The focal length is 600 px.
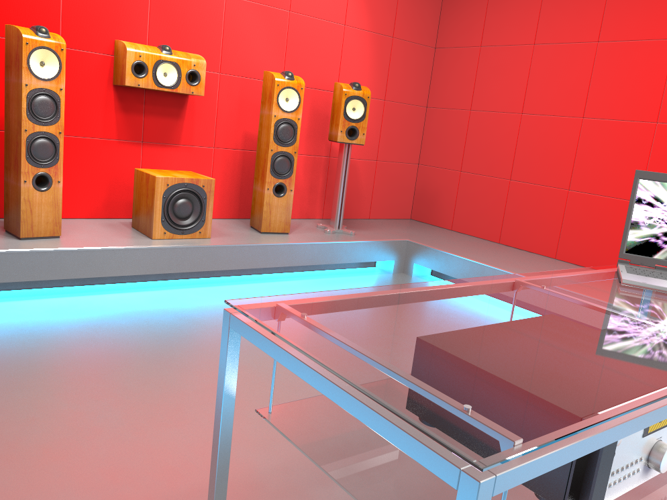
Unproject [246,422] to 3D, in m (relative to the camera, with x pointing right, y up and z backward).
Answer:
(-0.29, -0.57, -1.99)

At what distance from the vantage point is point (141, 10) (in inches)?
143

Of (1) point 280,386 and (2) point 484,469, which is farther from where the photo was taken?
(1) point 280,386

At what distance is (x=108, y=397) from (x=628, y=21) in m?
3.76

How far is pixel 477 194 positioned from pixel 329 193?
3.92 feet

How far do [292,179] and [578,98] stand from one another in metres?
2.05

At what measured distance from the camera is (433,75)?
5.16 m

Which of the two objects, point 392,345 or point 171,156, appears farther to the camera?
point 171,156

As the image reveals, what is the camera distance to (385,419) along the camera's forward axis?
68 centimetres

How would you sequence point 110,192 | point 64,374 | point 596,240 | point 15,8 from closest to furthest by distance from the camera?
point 64,374 → point 15,8 → point 110,192 → point 596,240

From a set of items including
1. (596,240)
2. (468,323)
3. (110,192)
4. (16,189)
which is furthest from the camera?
(596,240)

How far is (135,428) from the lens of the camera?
1.87m

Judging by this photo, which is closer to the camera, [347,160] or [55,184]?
[55,184]

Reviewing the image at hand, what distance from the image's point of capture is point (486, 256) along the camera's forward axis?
4082mm

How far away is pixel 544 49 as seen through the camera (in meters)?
4.29

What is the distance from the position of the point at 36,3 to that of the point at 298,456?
2.91m

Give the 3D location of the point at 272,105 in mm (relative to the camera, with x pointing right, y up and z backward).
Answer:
(-388, 915, -3758)

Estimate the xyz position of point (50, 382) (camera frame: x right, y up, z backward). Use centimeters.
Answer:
(-99, -47, -209)

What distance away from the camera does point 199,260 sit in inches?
133

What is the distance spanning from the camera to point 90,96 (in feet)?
11.7

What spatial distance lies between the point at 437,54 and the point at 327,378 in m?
4.80

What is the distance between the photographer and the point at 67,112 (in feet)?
11.5

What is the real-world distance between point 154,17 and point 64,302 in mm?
1869
